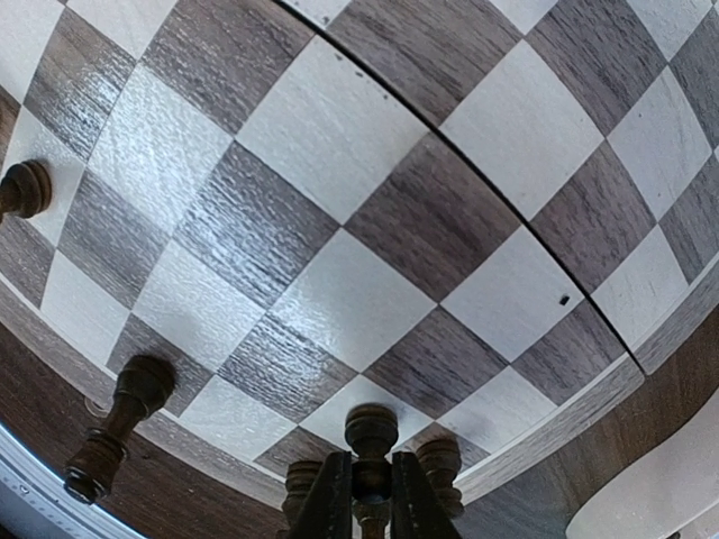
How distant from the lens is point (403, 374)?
0.334 ft

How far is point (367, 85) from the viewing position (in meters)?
0.071

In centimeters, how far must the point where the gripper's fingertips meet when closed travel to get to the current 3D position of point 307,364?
3.4

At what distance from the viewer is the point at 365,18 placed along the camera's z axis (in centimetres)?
6.5

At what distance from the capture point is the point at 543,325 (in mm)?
95

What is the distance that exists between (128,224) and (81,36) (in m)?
0.050

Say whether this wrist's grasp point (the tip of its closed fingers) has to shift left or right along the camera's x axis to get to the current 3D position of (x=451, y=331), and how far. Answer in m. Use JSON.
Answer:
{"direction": "right", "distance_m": 0.021}

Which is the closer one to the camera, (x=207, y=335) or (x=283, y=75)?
(x=283, y=75)

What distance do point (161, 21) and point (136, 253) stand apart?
0.188 feet

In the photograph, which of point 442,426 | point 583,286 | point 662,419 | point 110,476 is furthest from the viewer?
point 662,419

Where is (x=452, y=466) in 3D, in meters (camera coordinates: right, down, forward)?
(0.028, 0.064, 0.108)

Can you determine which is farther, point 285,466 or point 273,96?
point 285,466

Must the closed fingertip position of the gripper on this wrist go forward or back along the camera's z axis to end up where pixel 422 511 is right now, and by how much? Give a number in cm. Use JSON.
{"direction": "back", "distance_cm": 2.8}

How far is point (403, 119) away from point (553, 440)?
0.120 m

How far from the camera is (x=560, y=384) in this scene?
0.105m

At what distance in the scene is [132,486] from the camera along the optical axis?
7.03 inches

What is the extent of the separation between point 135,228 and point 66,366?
0.071m

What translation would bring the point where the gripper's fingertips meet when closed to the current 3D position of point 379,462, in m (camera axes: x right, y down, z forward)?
(0.002, -0.004, -0.003)

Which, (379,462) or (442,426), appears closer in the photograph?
(379,462)

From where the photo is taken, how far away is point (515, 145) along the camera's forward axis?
0.249 feet

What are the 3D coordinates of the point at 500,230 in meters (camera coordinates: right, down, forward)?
(0.031, -0.008, 0.084)

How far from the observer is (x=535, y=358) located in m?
0.100

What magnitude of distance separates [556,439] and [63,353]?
18.0 centimetres

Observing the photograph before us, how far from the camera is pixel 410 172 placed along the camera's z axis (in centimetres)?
7.9

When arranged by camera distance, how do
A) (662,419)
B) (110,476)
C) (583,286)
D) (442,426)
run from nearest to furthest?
(110,476) < (583,286) < (442,426) < (662,419)

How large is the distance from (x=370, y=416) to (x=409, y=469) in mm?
27

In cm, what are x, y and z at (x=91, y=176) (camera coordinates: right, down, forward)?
(-6.9, -2.3, 7.8)
